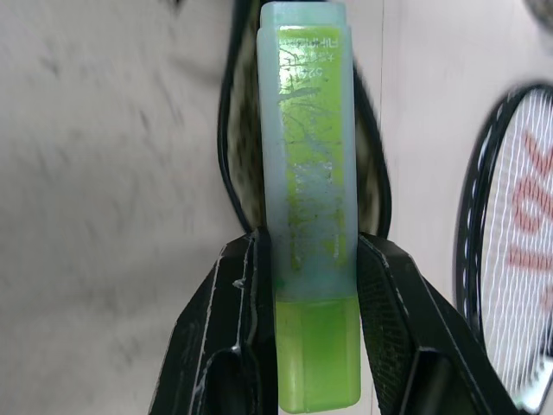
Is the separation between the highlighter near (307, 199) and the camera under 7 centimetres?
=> No
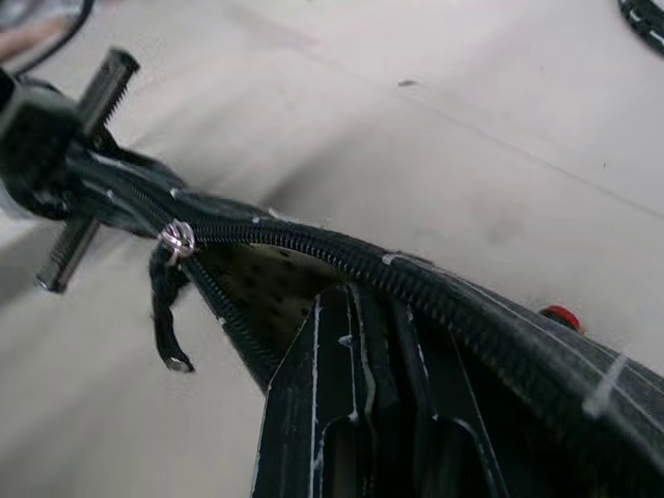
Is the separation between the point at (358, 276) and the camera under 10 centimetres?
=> Yes
